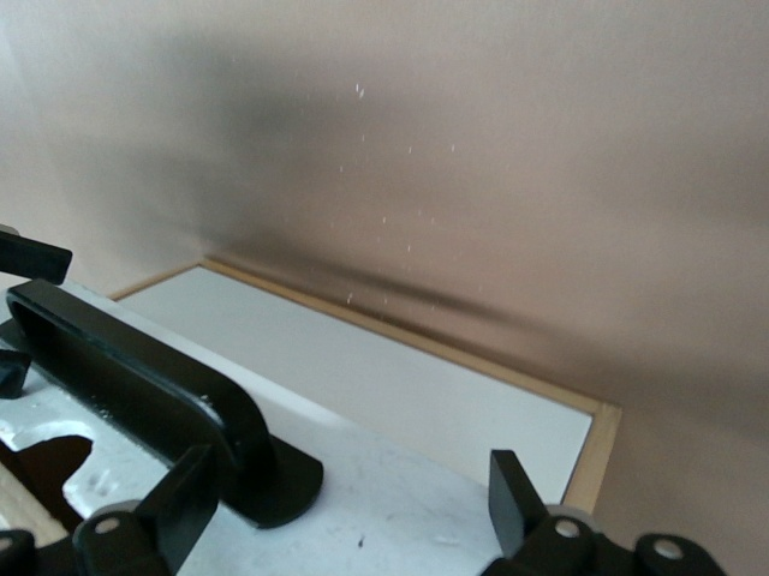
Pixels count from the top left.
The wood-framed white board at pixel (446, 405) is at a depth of 242 millimeters.
